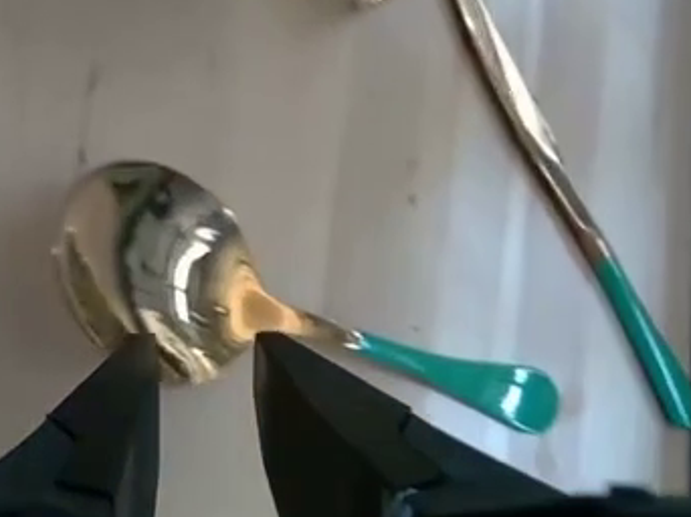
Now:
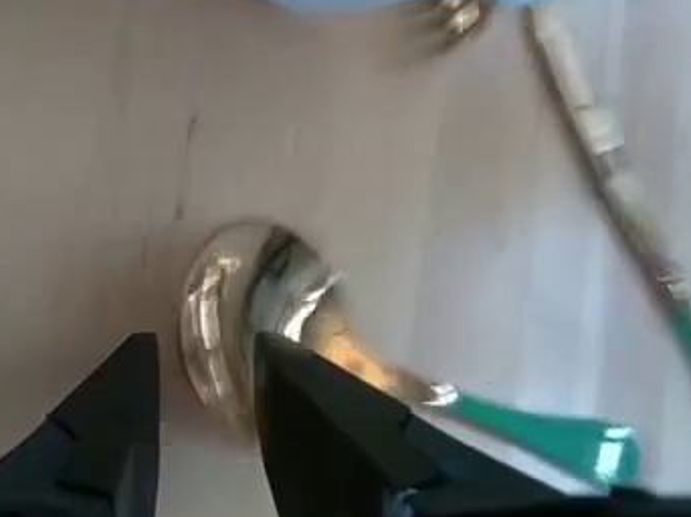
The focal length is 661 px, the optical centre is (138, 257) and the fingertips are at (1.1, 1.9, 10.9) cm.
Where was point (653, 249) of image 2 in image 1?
[573, 210]
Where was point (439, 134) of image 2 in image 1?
[351, 91]
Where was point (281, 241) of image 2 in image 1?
[164, 176]
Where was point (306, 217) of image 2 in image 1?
[211, 171]
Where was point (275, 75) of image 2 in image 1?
[177, 31]
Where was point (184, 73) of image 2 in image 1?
[81, 27]
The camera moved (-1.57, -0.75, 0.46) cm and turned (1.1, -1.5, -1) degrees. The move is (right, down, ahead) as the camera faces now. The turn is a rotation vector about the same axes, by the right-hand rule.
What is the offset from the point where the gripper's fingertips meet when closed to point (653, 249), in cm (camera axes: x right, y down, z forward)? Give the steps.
In image 1: (573, 210)
Lens distortion: small
With the camera's turn undone = (573, 210) rotated by (-1.1, 1.5, 1) degrees = (598, 230)
Shift in x = 598 - 653 = -55 px
Pixels from centre = 598 - 138 = 460 px
Depth = (focal length * move right - pixels from centre * move ahead) / shift = (661 * (-1.57) - 460 * 0.46) / (-55) = (-1037.77 - 211.6) / (-55) = -1249.37 / (-55) = 22.7 cm
Right of the camera ~ 18.0 cm
Down from the camera ~ -0.3 cm
From the fingertips = (right, down, depth) - fingertips = (18.0, -0.3, 22.7) - (1.1, 1.9, 10.9) = (16.9, -2.2, 11.8) cm
Between the fingers? no
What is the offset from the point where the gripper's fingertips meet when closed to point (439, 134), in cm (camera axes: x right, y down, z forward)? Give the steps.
In image 1: (351, 91)
Lens distortion: small
With the camera's turn undone = (351, 91) rotated by (-1.1, 1.5, 1) degrees = (372, 107)
Shift in x = 372 - 439 = -67 px
Pixels from centre = 372 - 138 = 234 px
Depth = (focal length * move right - pixels from centre * move ahead) / shift = (661 * (-1.57) - 234 * 0.46) / (-67) = (-1037.77 - 107.64) / (-67) = -1145.41 / (-67) = 17.1 cm
Right of the camera = (x - centre x) * depth / focal length = (439 - 138) * 17.1 / 661 = 7.8 cm
Down from the camera = (y - centre y) * depth / focal length = (134 - 257) * 17.1 / 661 = -3.2 cm
From the fingertips = (right, down, depth) - fingertips = (7.8, -3.2, 17.1) - (1.1, 1.9, 10.9) = (6.7, -5.1, 6.2) cm
Between the fingers? no
